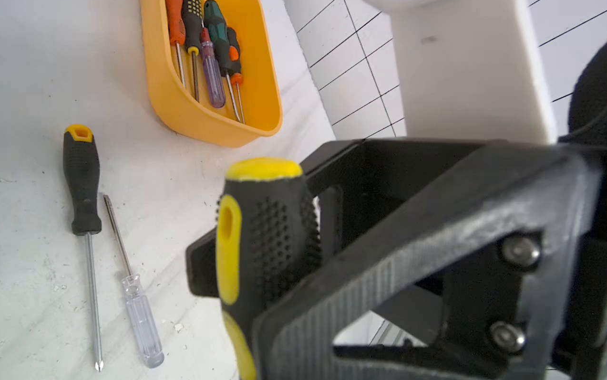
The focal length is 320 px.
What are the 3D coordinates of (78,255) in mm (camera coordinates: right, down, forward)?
(-182, 50, 237)

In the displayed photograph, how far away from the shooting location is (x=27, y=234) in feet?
0.70

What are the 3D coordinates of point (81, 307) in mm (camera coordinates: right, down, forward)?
(-174, 86, 227)

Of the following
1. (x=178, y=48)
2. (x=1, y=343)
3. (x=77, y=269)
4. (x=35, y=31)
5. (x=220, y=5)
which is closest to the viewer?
(x=1, y=343)

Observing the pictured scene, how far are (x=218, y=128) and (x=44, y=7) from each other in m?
0.18

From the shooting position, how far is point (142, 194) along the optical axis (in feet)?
0.98

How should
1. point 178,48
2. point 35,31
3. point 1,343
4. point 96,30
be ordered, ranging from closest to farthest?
point 1,343, point 35,31, point 96,30, point 178,48

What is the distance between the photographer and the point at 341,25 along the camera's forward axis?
27.63 inches

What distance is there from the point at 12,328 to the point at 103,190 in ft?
0.39

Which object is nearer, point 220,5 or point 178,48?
point 178,48

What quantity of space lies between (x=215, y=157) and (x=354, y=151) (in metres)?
0.29

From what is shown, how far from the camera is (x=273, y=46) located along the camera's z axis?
1.986ft

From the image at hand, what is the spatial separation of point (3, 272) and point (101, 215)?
79 millimetres

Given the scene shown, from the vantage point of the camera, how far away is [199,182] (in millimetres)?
363

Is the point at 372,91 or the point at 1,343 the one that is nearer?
the point at 1,343

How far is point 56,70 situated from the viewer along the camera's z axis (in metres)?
0.27

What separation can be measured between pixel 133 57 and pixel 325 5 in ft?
1.60

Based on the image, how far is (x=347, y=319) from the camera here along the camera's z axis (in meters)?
0.07

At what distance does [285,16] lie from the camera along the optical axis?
0.68 m

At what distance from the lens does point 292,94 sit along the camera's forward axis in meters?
0.60

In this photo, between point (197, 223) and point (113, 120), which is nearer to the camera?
point (113, 120)

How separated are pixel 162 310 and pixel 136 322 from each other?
3.1 cm

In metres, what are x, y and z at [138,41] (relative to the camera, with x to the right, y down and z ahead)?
(-0.187, -0.156, 0.353)
